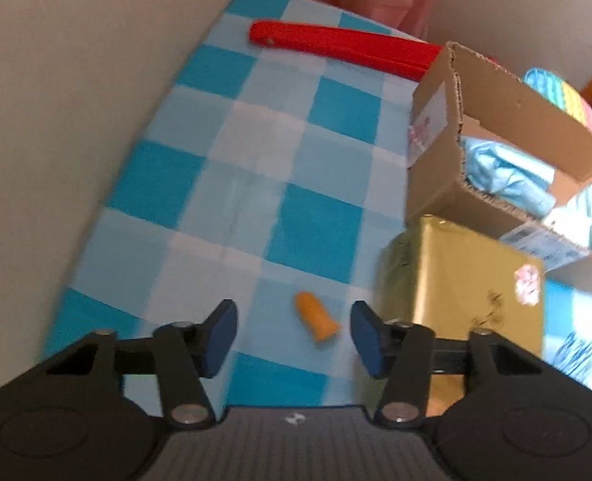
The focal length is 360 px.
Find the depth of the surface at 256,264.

The surface at 256,264 has a depth from the camera of 214 mm.

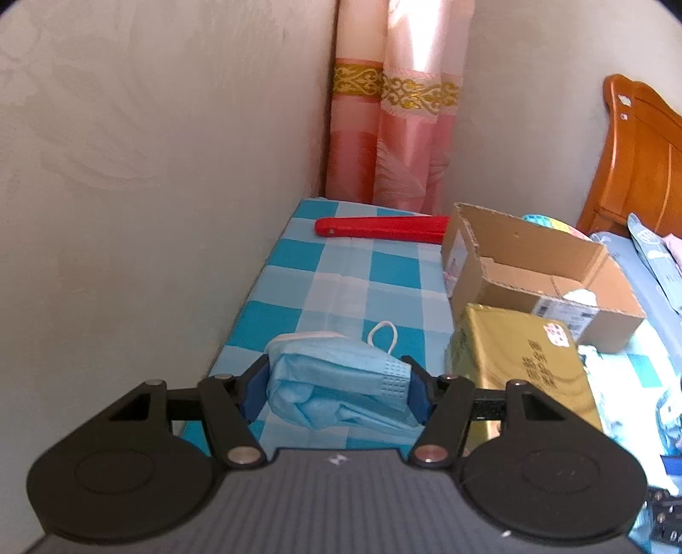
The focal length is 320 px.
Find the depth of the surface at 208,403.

The surface at 208,403 has a depth from the camera of 81 mm.

